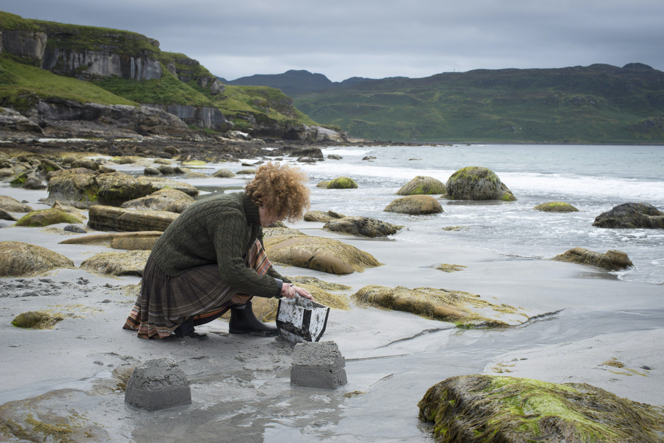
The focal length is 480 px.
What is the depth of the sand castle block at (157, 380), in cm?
258.2
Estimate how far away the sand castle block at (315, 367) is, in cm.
296.5
